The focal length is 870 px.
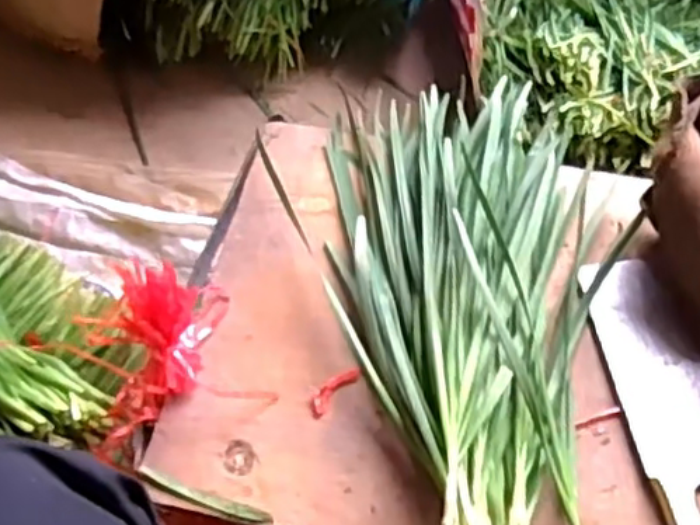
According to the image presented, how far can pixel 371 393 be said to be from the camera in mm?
640

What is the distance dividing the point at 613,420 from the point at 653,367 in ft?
0.186

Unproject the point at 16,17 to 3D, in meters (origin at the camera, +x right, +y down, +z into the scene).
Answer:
(-0.441, -0.323, 1.123)

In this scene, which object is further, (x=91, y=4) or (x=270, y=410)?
(x=91, y=4)

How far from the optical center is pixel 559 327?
0.657 m

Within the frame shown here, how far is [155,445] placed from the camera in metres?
0.631

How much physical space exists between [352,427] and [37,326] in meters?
0.350

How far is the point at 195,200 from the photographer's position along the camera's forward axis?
103.9cm

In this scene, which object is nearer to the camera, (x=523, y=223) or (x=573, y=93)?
(x=523, y=223)

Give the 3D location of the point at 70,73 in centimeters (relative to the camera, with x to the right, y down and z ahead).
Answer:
(-38.6, -26.1, 118.0)

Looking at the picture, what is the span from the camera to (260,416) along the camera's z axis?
63.9 cm

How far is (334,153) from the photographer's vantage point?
0.764 meters

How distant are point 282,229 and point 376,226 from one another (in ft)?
0.260

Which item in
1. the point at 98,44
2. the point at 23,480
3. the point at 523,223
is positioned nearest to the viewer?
the point at 23,480

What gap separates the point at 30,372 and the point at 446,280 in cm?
33.2

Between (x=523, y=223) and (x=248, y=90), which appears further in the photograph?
(x=248, y=90)

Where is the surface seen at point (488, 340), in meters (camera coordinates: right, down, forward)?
(0.099, 0.055, 0.625)

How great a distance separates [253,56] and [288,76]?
5.4 cm

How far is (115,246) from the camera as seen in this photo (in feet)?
3.260

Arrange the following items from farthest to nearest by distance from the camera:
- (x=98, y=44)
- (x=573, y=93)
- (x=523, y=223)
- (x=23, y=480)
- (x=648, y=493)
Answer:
(x=98, y=44), (x=573, y=93), (x=523, y=223), (x=648, y=493), (x=23, y=480)

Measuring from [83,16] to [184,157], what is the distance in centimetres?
21.8

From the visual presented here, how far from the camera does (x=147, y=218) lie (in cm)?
100.3

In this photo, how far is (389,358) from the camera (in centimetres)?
63.0
